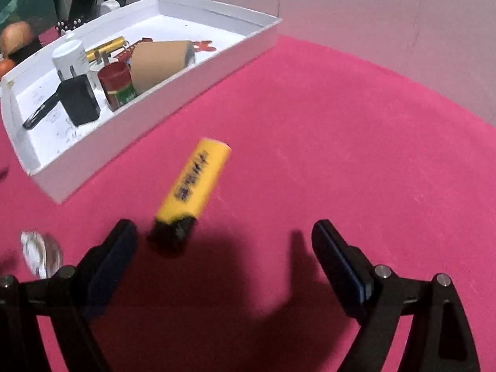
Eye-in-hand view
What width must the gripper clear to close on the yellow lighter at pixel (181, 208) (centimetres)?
Best guess: 2.3 centimetres.
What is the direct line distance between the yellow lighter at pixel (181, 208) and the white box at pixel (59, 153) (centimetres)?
~8.7 centimetres
